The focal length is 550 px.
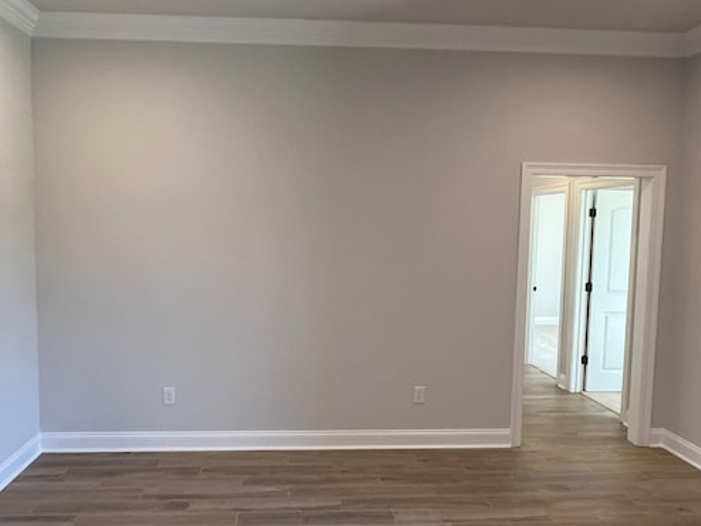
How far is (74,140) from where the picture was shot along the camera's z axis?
3.46m

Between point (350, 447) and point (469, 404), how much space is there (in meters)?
0.89

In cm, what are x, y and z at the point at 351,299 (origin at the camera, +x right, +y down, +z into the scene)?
(1, 25, 377)

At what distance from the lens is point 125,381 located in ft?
11.9

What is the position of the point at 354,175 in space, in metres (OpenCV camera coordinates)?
(0.02, -0.59, 3.71)

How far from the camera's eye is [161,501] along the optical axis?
3006 mm

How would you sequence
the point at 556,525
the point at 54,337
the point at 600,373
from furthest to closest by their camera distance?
1. the point at 600,373
2. the point at 54,337
3. the point at 556,525

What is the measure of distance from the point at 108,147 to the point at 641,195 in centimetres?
368

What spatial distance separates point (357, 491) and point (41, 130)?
3.00 m

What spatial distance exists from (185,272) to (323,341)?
104 cm

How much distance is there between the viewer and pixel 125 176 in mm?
3521

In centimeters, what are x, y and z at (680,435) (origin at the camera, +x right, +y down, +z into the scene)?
(228, 120, 397)

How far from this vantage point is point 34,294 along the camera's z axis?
347 centimetres

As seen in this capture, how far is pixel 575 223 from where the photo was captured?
545 cm

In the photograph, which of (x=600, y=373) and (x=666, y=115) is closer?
(x=666, y=115)

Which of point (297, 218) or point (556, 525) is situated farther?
point (297, 218)

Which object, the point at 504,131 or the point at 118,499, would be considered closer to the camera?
the point at 118,499

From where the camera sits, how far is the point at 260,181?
143 inches

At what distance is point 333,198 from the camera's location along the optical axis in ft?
12.2

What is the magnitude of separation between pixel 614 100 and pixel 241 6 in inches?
101

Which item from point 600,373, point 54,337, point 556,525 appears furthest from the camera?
point 600,373

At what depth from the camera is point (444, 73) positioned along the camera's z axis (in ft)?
12.3

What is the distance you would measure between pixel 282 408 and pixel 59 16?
291cm
